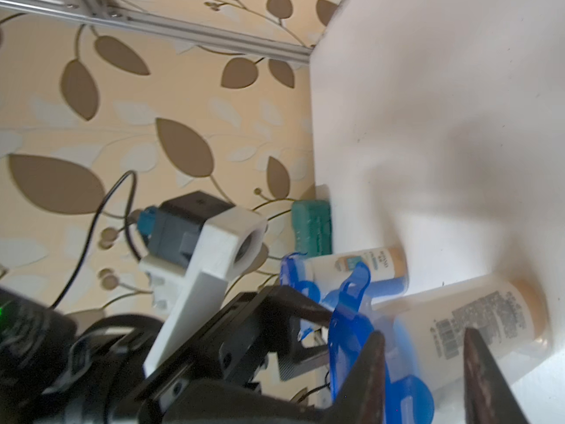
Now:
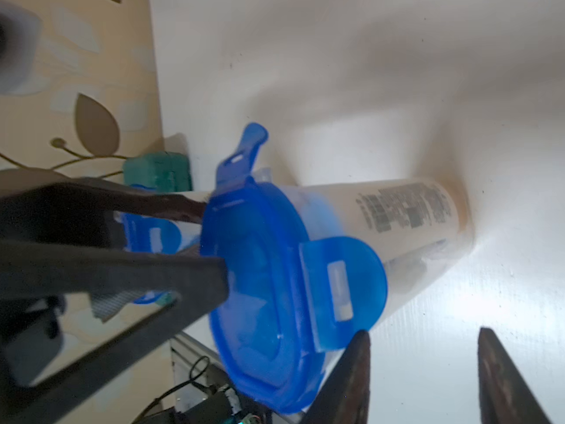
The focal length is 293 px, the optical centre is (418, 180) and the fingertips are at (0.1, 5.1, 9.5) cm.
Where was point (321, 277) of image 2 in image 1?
[396, 410]
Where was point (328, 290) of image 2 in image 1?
[403, 423]
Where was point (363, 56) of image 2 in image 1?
[453, 152]
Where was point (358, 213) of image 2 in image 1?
[431, 343]
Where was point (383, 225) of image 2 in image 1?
[451, 352]
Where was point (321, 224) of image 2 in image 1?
[402, 362]
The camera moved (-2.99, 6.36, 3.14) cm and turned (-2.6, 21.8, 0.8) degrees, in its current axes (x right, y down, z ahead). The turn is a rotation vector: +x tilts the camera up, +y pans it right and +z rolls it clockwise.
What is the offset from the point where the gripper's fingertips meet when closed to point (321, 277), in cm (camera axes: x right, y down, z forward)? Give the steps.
Same point in image 1: (396, 410)
Lens distortion: small, but non-square pixels can throw off triangulation
Depth ≈ 10.8 cm
Right of the camera ≈ -3.6 cm
Down from the camera ≈ 3.3 cm
Offset = (right, down, depth) - fingertips = (-3.6, 3.3, 10.8) - (0.1, 5.1, 9.5) = (-3.7, -1.8, 1.3) cm
Would the fingertips close on that exact spot? no
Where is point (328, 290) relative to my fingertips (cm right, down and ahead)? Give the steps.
Same point in image 1: (403, 423)
Lens distortion: small, but non-square pixels can throw off triangulation
Depth ≈ 10.9 cm
Right of the camera ≈ -3.4 cm
Down from the camera ≈ 3.8 cm
Offset = (right, down, depth) - fingertips = (-3.4, 3.8, 10.9) - (0.1, 5.1, 9.5) = (-3.5, -1.3, 1.4) cm
Would the fingertips close on that exact spot? no
